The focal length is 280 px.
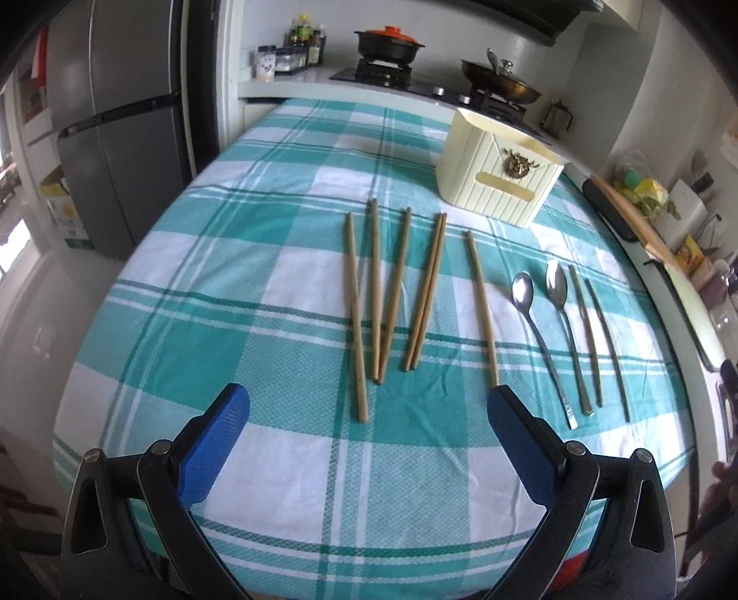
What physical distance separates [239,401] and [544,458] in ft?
0.358

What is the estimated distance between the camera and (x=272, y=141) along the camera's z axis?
42.3cm

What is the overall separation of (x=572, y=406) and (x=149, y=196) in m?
1.270

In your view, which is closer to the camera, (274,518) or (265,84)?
(274,518)

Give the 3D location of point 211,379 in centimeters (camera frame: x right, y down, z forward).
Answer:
(-11.4, 5.4, 18.3)

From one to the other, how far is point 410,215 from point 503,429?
0.954 ft

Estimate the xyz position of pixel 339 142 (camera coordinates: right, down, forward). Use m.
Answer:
(-0.049, -0.291, 0.450)

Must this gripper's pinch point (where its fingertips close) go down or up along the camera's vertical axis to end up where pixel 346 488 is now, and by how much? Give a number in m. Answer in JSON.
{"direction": "down", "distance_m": 0.083}

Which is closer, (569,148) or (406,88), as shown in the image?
(406,88)

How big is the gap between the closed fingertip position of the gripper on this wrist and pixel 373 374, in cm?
7.8

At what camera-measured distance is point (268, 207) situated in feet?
1.012

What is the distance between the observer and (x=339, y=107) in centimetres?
59.1

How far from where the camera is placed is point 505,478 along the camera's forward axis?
0.557 feet

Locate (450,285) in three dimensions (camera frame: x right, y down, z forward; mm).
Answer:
(85, -20, 282)

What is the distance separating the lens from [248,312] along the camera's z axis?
223 millimetres

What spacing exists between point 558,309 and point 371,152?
0.385 m

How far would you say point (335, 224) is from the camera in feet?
1.008

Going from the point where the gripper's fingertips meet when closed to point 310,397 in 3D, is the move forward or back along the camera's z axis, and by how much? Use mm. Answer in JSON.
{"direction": "forward", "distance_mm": 60}

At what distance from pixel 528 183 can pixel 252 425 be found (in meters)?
0.425

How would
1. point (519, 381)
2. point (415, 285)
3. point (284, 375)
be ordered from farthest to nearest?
point (415, 285), point (519, 381), point (284, 375)

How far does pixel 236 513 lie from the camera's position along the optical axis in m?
0.129

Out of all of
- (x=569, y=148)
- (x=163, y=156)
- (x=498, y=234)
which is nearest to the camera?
(x=498, y=234)

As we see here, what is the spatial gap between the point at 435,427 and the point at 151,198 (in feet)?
3.785

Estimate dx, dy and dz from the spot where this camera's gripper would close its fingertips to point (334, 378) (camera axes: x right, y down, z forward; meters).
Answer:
(-0.023, 0.018, 0.072)

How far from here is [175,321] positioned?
0.203 m

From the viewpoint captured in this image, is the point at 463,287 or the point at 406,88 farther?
the point at 406,88

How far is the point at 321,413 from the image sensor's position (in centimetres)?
18.5
